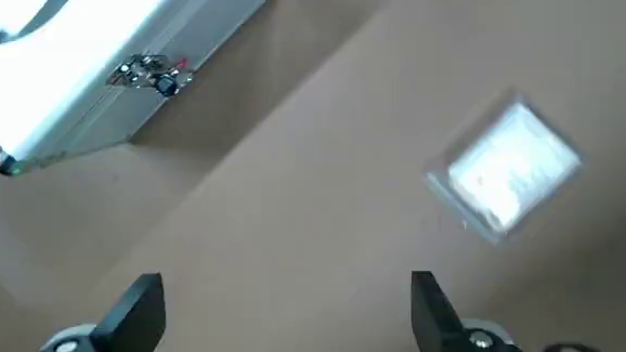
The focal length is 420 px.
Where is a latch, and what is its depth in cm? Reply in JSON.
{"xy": [143, 70], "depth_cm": 32.1}
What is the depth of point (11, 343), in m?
0.527
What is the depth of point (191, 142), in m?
0.451
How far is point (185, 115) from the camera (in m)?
0.448
